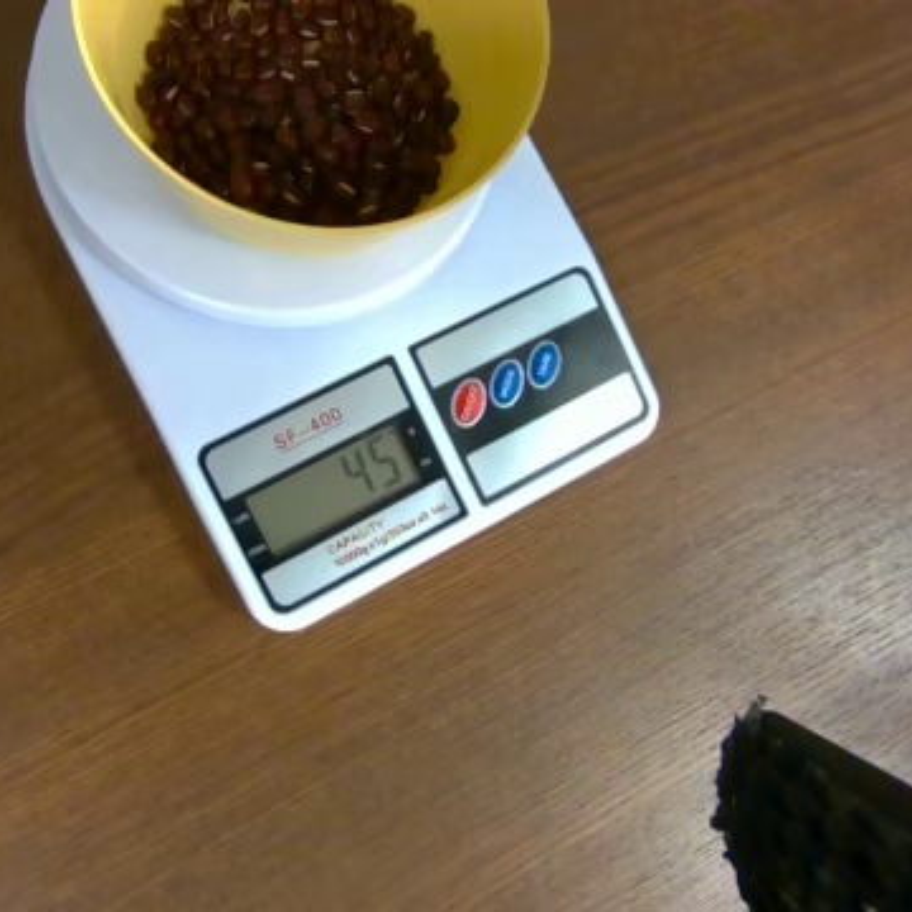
(1) How far away is the display at (366,472) from the hand's fingertips? No need to be exact.
Solution: The gap is 6 inches.
(2) in my own camera frame should I move up or down so I'm pointing straight at the pale-yellow bowl at (507,74)
Solution: In the picture, up.
(3) Along the tool's pointing axis, how far past the tip is the white scale at (393,383)? No need to be exact.
Solution: Still 7 inches.
(4) After going 10 inches forward, am I still short of the pale-yellow bowl at (507,74)? Answer yes or no.
Solution: No.
